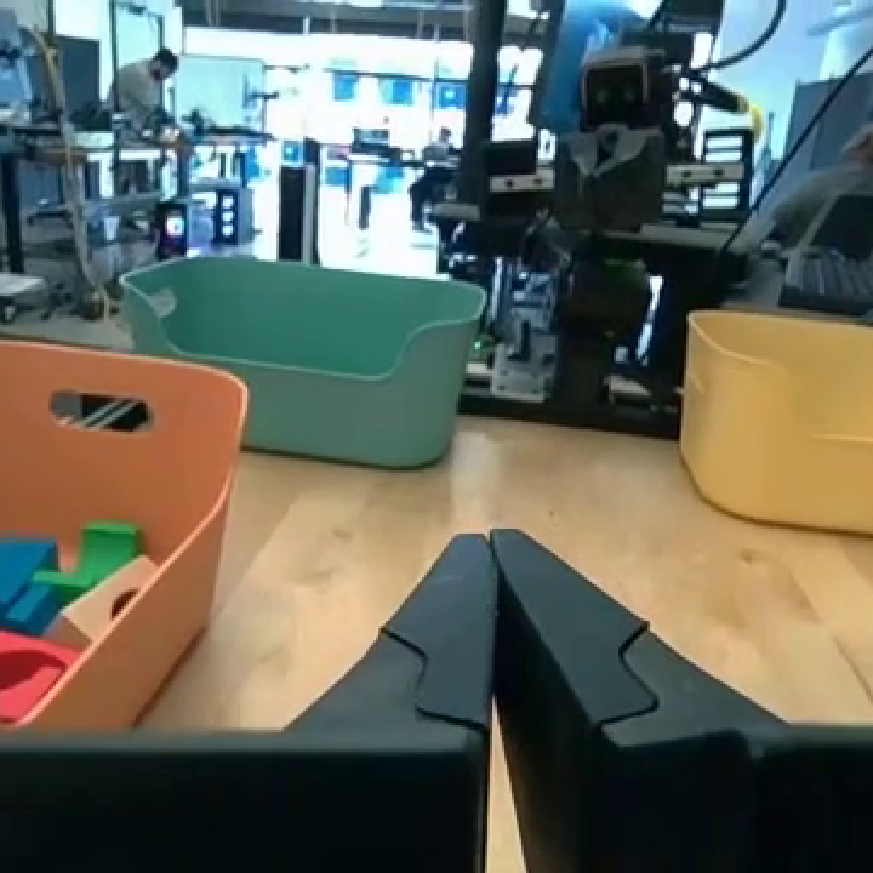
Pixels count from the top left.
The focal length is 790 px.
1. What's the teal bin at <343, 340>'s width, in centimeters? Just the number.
24.5
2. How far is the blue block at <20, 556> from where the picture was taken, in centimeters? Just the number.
38.4
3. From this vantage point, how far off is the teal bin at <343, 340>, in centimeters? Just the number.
72.5
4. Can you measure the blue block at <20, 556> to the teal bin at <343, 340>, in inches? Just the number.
15.5
